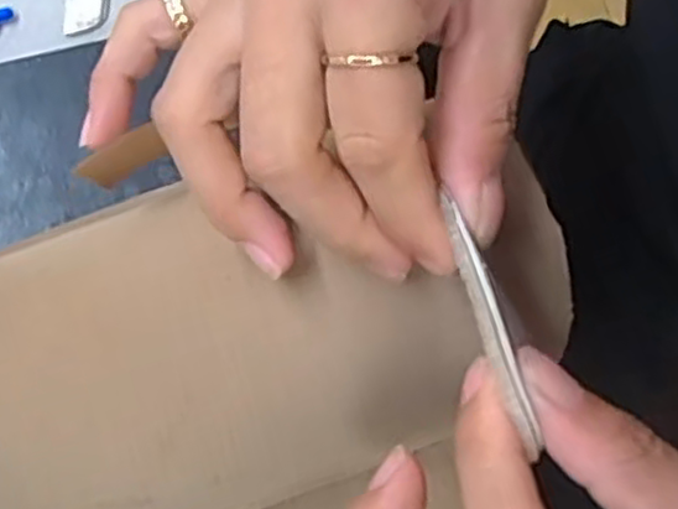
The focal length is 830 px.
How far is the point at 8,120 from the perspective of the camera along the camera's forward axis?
353mm

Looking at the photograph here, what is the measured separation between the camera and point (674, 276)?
31.1 centimetres

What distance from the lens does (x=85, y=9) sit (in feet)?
1.283

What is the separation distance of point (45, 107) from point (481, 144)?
0.769ft

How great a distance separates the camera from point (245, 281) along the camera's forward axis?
0.225 meters

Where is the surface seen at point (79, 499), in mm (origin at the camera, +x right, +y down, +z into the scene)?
(-69, 64, 216)

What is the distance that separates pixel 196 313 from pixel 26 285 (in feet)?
0.179

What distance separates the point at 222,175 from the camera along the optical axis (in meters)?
0.200

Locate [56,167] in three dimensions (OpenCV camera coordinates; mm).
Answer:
(-125, -38, 353)

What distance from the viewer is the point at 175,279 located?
0.224 m

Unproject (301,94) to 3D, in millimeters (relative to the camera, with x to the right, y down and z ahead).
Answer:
(-9, -35, 181)

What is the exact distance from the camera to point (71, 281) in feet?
0.756

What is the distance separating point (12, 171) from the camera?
0.349 m

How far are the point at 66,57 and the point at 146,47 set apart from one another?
0.562 ft

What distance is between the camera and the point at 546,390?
7.35 inches
